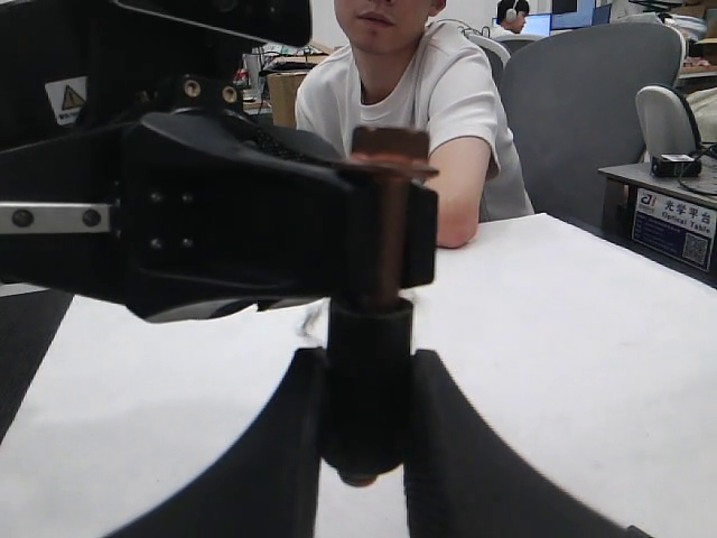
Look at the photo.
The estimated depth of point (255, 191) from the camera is 10 cm.
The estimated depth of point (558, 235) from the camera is 65 cm.
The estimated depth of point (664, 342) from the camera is 42 cm.
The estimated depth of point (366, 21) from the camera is 69 cm.
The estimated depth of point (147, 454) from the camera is 33 cm.
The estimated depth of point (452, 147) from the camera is 67 cm.
